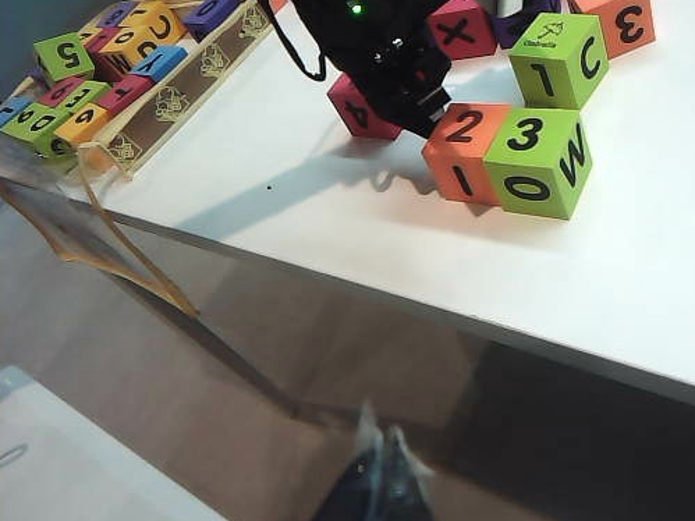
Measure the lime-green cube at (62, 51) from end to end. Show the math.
True span ≈ 5.3 cm
Edge pixels: (57, 36), (70, 76)
Span in the image = √((70 - 57)² + (76 - 36)²) = 42 px
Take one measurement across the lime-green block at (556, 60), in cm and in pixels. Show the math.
True span ≈ 7.6 cm
Edge pixels: (510, 59), (607, 63)
Span in the image = √((607 - 510)² + (63 - 59)²) = 97 px
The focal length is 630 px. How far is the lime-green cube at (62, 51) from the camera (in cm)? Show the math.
Distance from the camera = focal length × true span / span in the image = 630 × 5.3 / 42 = 79.5 cm
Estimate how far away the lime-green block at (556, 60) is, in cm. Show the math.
Distance from the camera = focal length × true span / span in the image = 630 × 7.6 / 97 = 49.4 cm
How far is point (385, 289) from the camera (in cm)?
43.1
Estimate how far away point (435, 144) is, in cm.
43.4
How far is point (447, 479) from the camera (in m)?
1.110
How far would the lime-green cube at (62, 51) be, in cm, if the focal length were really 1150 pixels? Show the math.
Distance from the camera = focal length × true span / span in the image = 1150 × 5.3 / 42 = 145.1 cm
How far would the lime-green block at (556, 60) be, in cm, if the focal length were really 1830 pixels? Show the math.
Distance from the camera = focal length × true span / span in the image = 1830 × 7.6 / 97 = 143.4 cm
